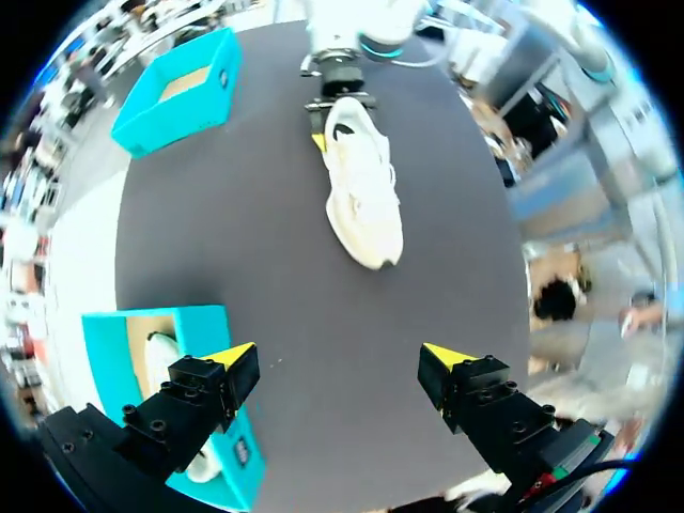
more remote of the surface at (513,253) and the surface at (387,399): the surface at (513,253)
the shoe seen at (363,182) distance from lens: 31 cm
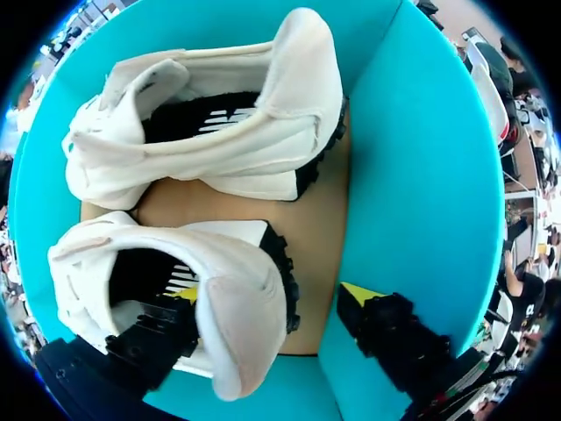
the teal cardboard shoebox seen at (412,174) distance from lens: 7 cm
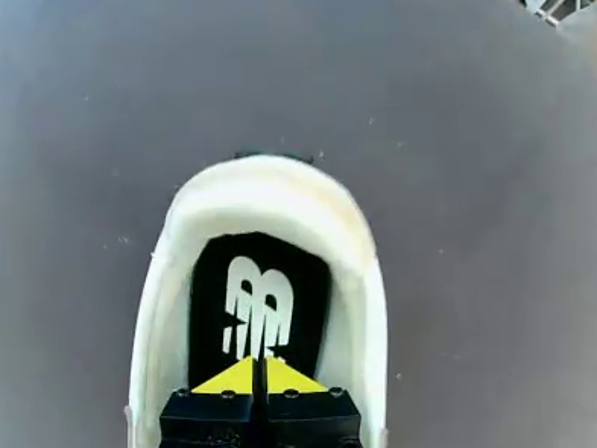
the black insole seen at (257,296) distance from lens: 13 cm
